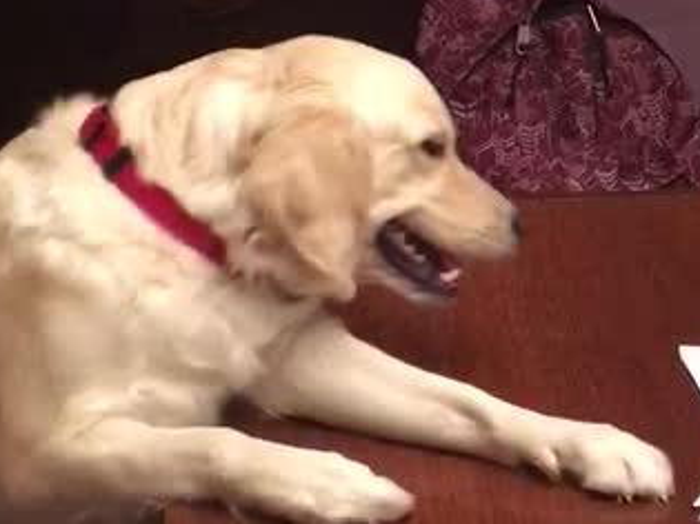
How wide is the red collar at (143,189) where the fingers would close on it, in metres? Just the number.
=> 0.023
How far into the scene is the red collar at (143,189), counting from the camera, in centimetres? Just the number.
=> 203.4
